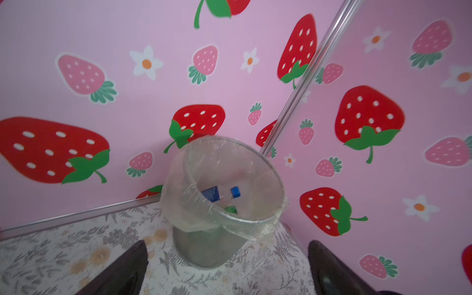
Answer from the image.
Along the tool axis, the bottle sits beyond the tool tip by 28.7 centimetres.
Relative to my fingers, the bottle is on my left.
